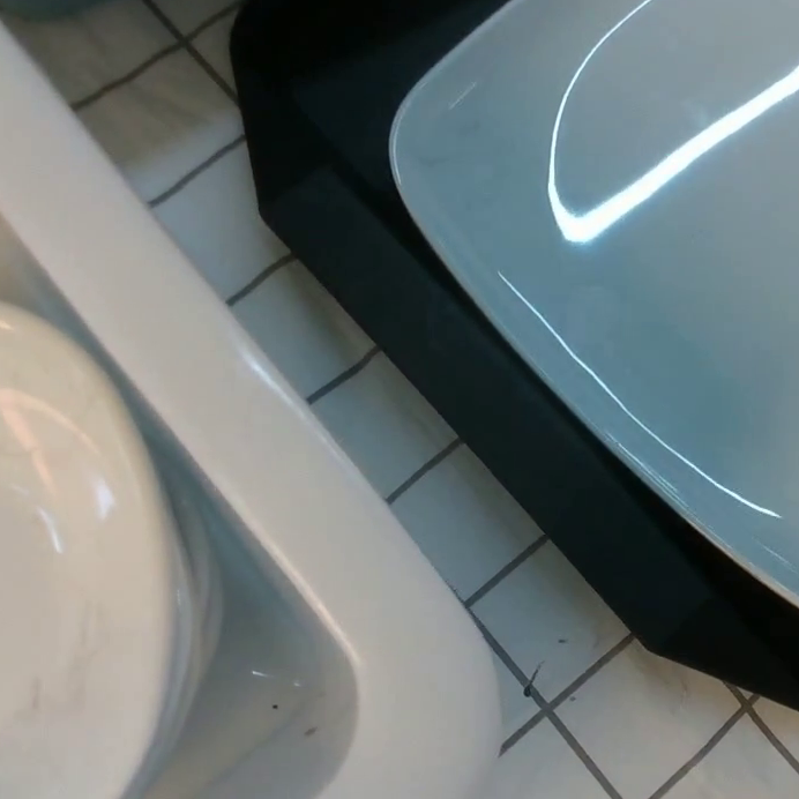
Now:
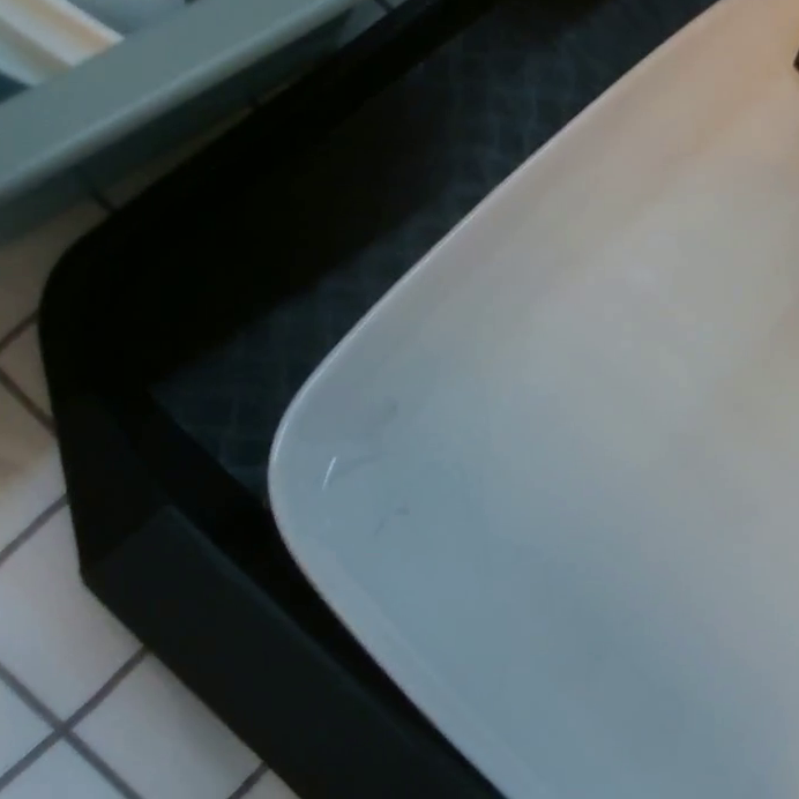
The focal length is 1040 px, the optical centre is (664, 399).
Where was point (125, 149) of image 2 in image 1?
out of view
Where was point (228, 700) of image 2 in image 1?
[350, 280]
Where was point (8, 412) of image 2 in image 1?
[198, 80]
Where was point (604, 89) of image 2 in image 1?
out of view
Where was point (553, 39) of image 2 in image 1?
out of view
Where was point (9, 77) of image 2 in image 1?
out of view
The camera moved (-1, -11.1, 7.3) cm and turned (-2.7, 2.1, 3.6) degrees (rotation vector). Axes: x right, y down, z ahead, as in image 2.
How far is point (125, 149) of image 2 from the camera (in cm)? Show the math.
Match in image 1: out of view, so can't triangulate
Estimated depth ≈ 24.3 cm
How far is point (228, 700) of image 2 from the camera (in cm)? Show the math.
Match in image 1: (350, 280)
Lens distortion: small
Corrected for the turn = (350, 280) rotated by (2.7, -2.1, -3.6) degrees = (297, 250)
Disparity in y = 250 − 700 = -450 px
Pixels from centre = 250 − 399 = -149 px
Depth = (focal length × move down − pixels from centre × move ahead) ÷ disparity = (1040 × (-11.1) − (-149) × 7.3) ÷ (-450) = (-11544 − (-1087.7)) ÷ (-450) = -10456.3 ÷ (-450) = 23.2 cm
